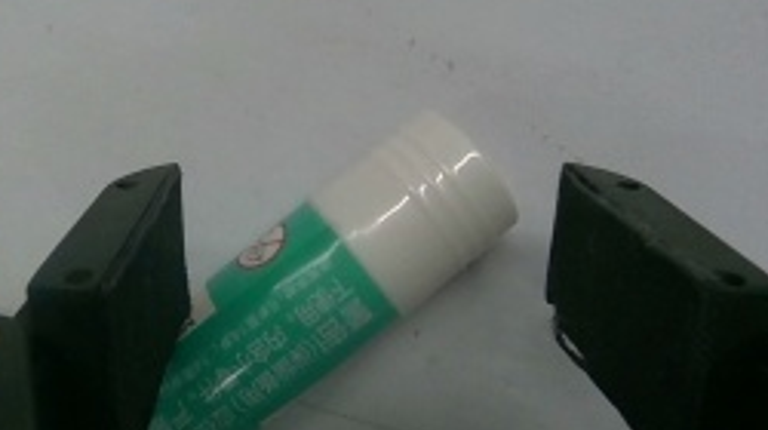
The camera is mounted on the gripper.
Width-wise, the white ribbed cap comes in at 1.0 inches.
In this image, the depth of the smooth cylindrical glue stick is roughly 4.1 inches.
The depth of the white ribbed cap is 4.1 inches.
